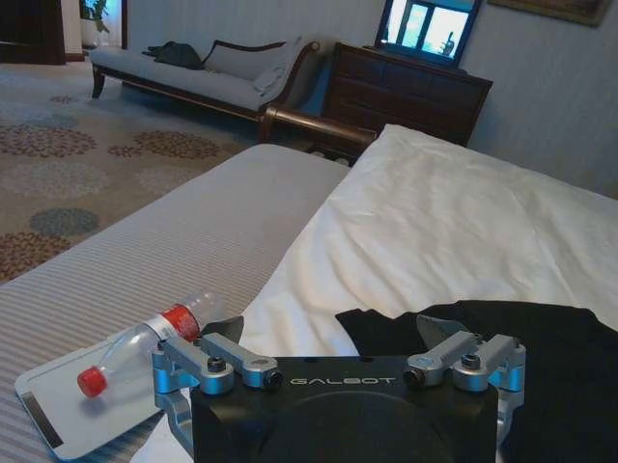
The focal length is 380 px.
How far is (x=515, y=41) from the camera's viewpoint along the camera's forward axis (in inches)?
115.05

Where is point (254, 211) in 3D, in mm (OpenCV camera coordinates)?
(-150, -66, 1014)

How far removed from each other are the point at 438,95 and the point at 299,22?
1.38 metres

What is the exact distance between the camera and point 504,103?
311.0 centimetres

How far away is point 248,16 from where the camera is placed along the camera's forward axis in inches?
129.98

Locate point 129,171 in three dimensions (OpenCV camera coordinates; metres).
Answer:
(-0.995, -0.360, 2.084)

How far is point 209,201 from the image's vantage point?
1.01 metres

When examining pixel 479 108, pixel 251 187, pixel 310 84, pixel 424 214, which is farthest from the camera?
pixel 310 84

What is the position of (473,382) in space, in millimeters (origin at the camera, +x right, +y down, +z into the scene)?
(55, 49, 127)

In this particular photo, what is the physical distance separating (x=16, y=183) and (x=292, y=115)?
4.194 feet

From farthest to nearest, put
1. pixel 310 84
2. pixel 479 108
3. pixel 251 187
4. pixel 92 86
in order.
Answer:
pixel 92 86, pixel 310 84, pixel 479 108, pixel 251 187

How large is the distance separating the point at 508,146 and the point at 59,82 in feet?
12.85

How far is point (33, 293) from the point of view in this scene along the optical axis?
0.59m

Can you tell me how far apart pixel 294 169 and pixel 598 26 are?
2.87 m

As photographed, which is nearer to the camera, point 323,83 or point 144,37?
point 323,83

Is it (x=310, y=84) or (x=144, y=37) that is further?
(x=144, y=37)

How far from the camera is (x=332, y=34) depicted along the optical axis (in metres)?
3.20

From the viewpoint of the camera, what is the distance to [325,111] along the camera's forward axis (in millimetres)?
3012

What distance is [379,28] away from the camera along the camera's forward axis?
3054 millimetres

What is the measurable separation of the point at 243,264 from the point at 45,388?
40.3 centimetres

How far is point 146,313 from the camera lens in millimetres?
611

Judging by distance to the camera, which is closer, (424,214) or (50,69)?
(424,214)

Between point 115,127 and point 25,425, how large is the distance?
2.61 m
